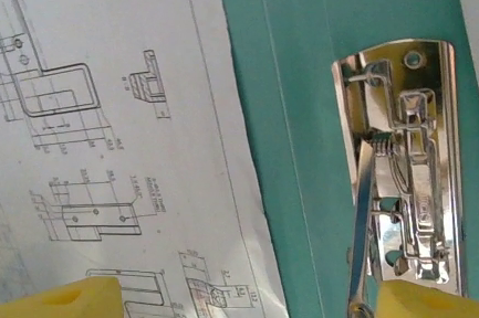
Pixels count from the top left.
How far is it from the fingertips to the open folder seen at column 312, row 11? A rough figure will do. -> About 0.09 m straight-line.
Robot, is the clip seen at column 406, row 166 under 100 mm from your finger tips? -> yes
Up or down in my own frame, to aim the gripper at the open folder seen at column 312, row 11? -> Move the gripper up.
